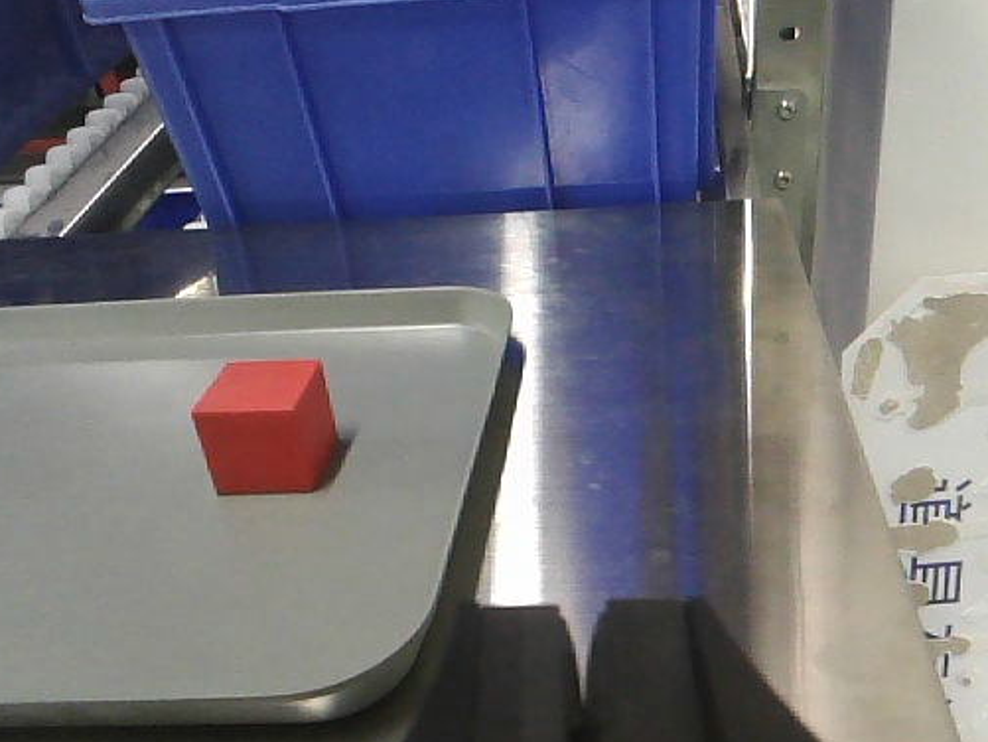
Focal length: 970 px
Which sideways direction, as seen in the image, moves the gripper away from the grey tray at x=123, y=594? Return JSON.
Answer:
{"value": "right"}
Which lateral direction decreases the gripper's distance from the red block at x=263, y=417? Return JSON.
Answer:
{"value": "left"}
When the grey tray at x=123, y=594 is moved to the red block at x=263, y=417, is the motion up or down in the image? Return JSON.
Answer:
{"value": "up"}
